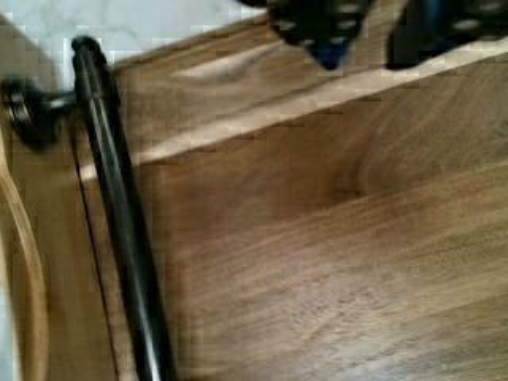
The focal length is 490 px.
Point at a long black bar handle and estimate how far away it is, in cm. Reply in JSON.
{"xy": [97, 99], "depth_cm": 30.3}
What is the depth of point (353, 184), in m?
0.34
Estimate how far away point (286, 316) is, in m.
0.33
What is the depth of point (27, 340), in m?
0.25
